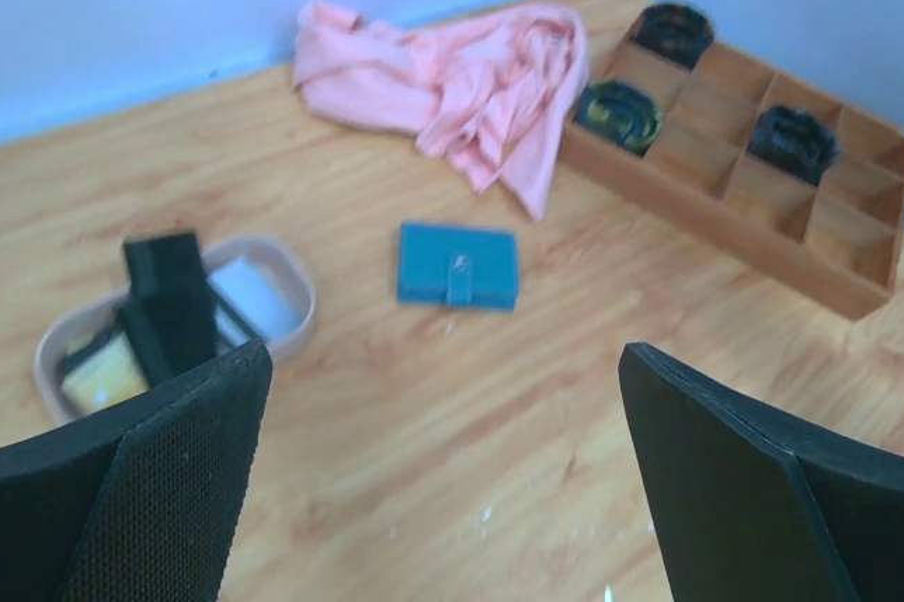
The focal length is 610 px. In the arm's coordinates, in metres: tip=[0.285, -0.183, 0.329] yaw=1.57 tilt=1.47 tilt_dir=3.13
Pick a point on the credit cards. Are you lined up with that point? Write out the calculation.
Credit cards: pixel (107, 375)
Where the gripper would land if lowered straight down: (378, 557)
Offset right in the picture ≈ -0.201 m
Offset up in the picture ≈ 0.103 m
Picture right, in the arm's axes = (cos(yaw), sin(yaw)) = (cos(1.57), sin(1.57)) = (0.001, 1.000)
Picture up, in the arm's axes = (-sin(yaw), cos(yaw)) = (-1.000, 0.001)
Move = offset right × picture right + offset up × picture up = -0.201 × (0.001, 1.000) + 0.103 × (-1.000, 0.001) = (-0.103, -0.201) m
Target = tip + move = (0.285, -0.183) + (-0.103, -0.201) = (0.182, -0.384) m
Distance to move = √((-0.103)² + (-0.201)²) = 0.226 m
Lined up (within 0.02 m)? 0.226 ≥ 0.02, so no
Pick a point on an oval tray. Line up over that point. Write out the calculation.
Oval tray: pixel (296, 301)
Where the gripper would land if lowered straight down: (378, 557)
Offset right in the picture ≈ -0.081 m
Offset up in the picture ≈ 0.180 m
Picture right, in the arm's axes = (cos(yaw), sin(yaw)) = (cos(1.57), sin(1.57)) = (0.001, 1.000)
Picture up, in the arm's axes = (-sin(yaw), cos(yaw)) = (-1.000, 0.001)
Move = offset right × picture right + offset up × picture up = -0.081 × (0.001, 1.000) + 0.180 × (-1.000, 0.001) = (-0.180, -0.081) m
Target = tip + move = (0.285, -0.183) + (-0.180, -0.081) = (0.105, -0.264) m
Distance to move = √((-0.180)² + (-0.081)²) = 0.197 m
Lined up before moving (within 0.02 m)? 0.197 ≥ 0.02, so no
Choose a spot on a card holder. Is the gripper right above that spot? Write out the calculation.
Card holder: pixel (458, 265)
Where the gripper would land if lowered straight down: (378, 557)
Offset right in the picture ≈ 0.049 m
Offset up in the picture ≈ 0.229 m
Picture right, in the arm's axes = (cos(yaw), sin(yaw)) = (cos(1.57), sin(1.57)) = (0.001, 1.000)
Picture up, in the arm's axes = (-sin(yaw), cos(yaw)) = (-1.000, 0.001)
Move = offset right × picture right + offset up × picture up = 0.049 × (0.001, 1.000) + 0.229 × (-1.000, 0.001) = (-0.229, 0.049) m
Target = tip + move = (0.285, -0.183) + (-0.229, 0.049) = (0.056, -0.134) m
Distance to move = √((-0.229)² + 0.049²) = 0.234 m
Lined up (within 0.02 m)? 0.234 ≥ 0.02, so no
